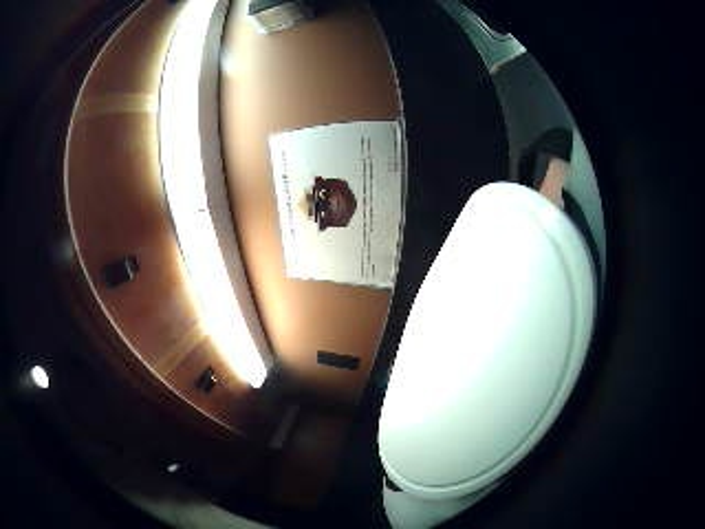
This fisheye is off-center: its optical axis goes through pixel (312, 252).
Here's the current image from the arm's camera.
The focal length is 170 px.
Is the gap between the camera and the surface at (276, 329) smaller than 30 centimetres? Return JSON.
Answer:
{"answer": false}
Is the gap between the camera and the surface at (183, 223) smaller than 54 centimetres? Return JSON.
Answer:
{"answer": true}
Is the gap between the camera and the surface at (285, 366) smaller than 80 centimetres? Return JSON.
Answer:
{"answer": true}
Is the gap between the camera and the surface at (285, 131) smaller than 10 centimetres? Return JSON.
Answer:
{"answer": false}
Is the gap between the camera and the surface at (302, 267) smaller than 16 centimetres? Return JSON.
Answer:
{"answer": false}
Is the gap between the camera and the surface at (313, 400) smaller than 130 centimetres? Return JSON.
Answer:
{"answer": true}
